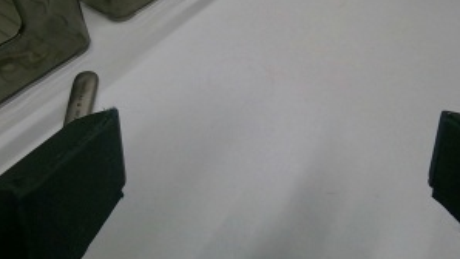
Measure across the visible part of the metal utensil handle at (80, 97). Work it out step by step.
Actual span ≈ 1.5 cm
Opposite edges: (69, 95), (95, 102)
Span in the image = √((95 − 69)² + (102 − 95)²) = 27 px
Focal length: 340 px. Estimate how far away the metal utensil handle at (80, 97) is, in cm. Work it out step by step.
Distance from the camera = focal length × actual span ÷ span in the image = 340 × 1.5 ÷ 27 = 18.9 cm
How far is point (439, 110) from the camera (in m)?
0.205
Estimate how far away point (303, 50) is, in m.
0.228
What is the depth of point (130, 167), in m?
0.160
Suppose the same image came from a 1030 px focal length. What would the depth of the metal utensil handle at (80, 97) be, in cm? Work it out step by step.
Distance from the camera = focal length × actual span ÷ span in the image = 1030 × 1.5 ÷ 27 = 57.2 cm
